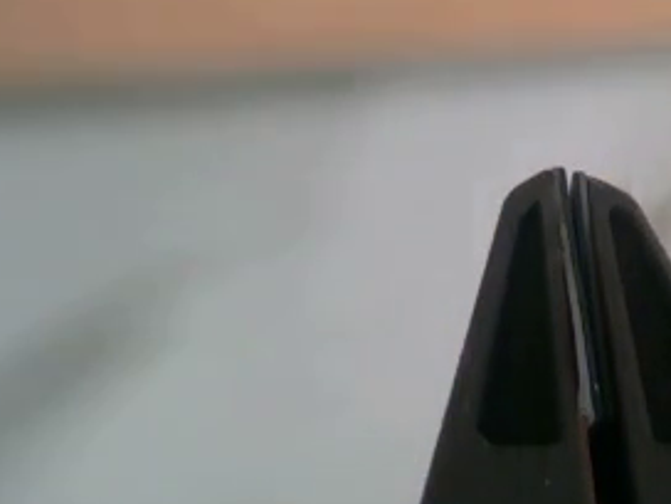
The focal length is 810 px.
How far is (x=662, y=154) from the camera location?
22.7cm

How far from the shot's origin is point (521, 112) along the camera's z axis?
194 mm

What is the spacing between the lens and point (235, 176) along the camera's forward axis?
0.18 meters

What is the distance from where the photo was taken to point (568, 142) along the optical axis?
8.25 inches

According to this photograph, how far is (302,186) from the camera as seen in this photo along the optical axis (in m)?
0.19

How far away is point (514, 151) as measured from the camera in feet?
0.67
